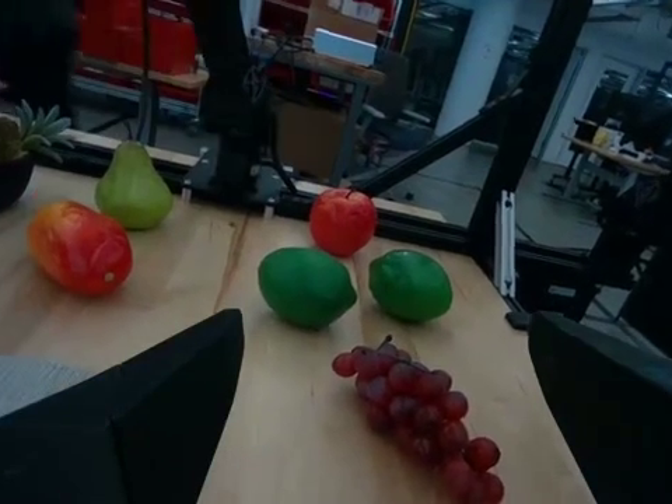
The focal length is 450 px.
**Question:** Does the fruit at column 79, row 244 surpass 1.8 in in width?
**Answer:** yes

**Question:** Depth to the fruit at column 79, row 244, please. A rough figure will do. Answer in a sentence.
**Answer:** The distance from the camera to the fruit at column 79, row 244 comes out to 14 in.

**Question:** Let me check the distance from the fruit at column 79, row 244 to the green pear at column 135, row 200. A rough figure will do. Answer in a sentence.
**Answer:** The distance separating the fruit at column 79, row 244 and the green pear at column 135, row 200 is roughly 5 in.

